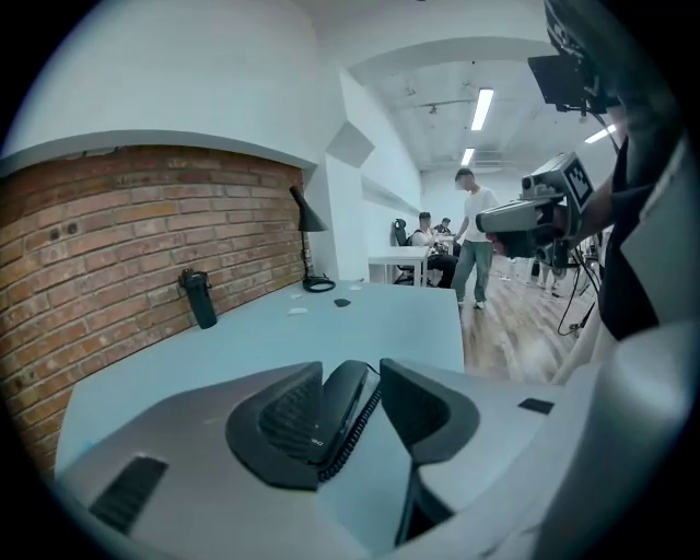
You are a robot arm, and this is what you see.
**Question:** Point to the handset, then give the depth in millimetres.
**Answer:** <340, 399>, 187 mm

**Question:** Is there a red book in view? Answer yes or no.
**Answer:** No

